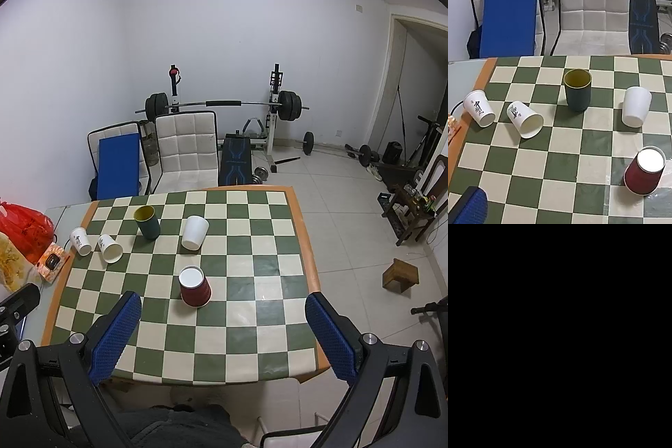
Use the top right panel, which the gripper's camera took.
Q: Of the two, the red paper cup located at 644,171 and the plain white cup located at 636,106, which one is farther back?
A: The plain white cup
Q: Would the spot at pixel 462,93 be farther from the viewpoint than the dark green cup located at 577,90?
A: Yes
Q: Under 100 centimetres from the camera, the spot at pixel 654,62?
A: Yes
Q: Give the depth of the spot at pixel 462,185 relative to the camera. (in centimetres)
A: 59.8 centimetres
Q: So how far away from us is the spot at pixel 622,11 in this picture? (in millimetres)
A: 1315 millimetres
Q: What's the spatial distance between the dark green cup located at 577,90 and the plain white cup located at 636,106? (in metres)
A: 0.157 metres
